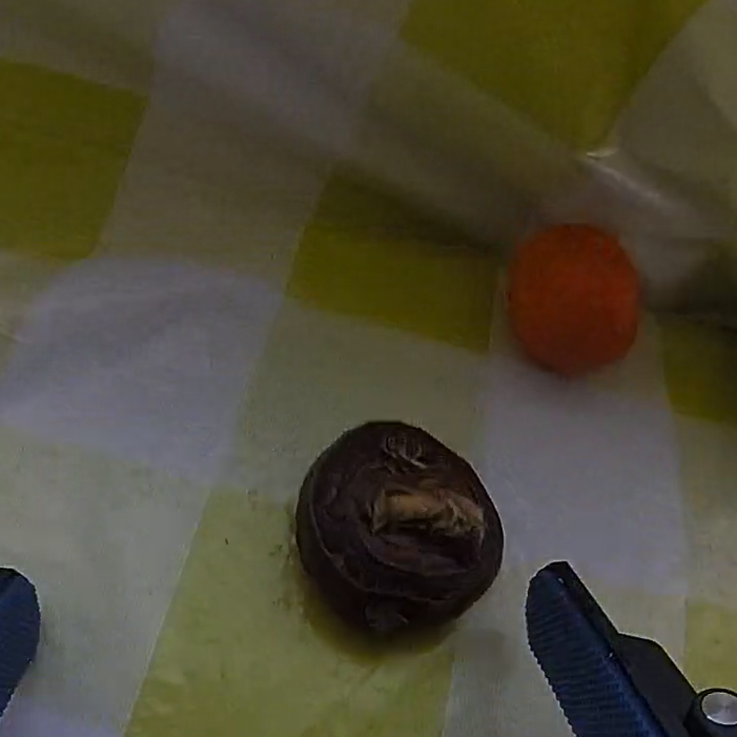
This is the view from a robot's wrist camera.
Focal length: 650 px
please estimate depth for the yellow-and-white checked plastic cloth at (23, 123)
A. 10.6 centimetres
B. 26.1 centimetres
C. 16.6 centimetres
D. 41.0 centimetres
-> C.
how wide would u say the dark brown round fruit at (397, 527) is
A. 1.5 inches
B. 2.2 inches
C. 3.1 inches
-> A.
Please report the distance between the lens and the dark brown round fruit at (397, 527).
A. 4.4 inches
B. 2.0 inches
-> A.
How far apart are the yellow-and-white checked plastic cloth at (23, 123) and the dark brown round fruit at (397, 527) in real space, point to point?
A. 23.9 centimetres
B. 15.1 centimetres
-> B.
